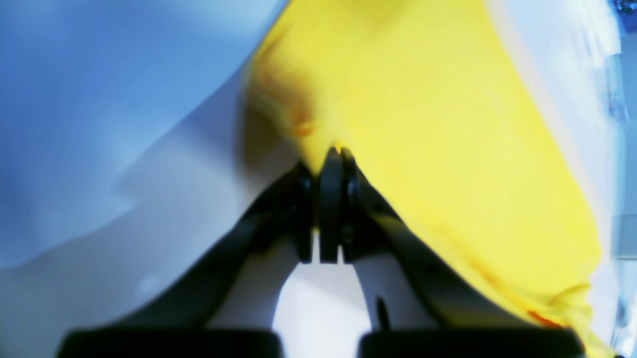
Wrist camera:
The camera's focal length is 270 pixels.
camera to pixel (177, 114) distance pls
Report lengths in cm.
Roughly 15.1cm.

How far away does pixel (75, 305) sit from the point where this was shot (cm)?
Roughly 12.3cm.

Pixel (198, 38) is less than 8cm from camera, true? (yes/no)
No.

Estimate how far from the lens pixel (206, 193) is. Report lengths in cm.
Roughly 15.4cm.

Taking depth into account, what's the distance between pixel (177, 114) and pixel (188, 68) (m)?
Roughly 0.028m.

